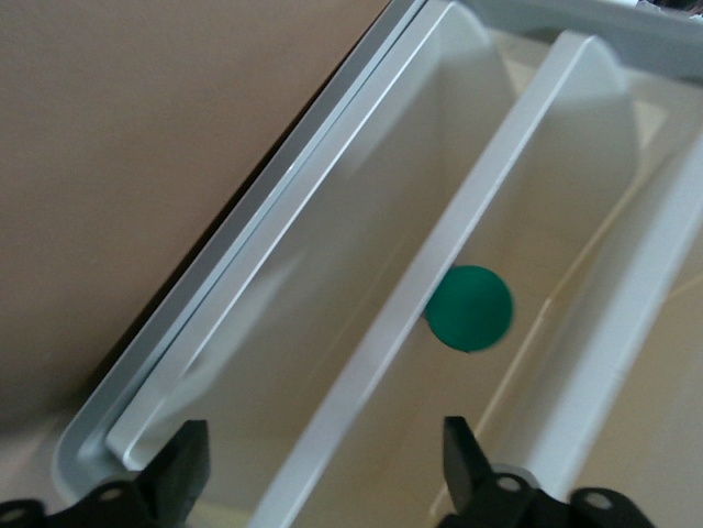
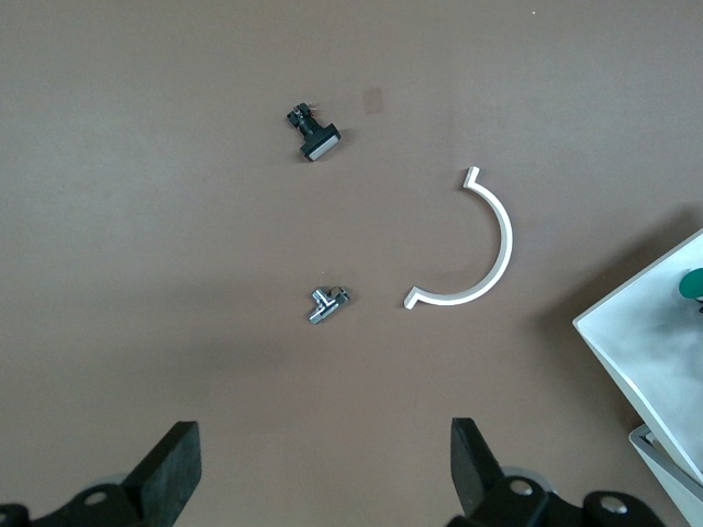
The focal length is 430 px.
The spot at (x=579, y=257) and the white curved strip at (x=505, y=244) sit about 4.0 in from each other.
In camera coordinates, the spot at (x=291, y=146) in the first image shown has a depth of 7.1 in.
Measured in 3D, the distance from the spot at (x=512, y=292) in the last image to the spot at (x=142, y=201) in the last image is 19.6 in.
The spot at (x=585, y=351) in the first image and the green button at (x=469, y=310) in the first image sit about 2.7 in from each other.
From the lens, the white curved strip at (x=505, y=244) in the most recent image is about 21.0 in away.
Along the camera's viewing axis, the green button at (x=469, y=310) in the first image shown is 8.4 in out.
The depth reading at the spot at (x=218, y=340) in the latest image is 22.8 in.
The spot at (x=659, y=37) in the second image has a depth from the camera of 19.7 in.
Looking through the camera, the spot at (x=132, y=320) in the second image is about 22.8 in away.
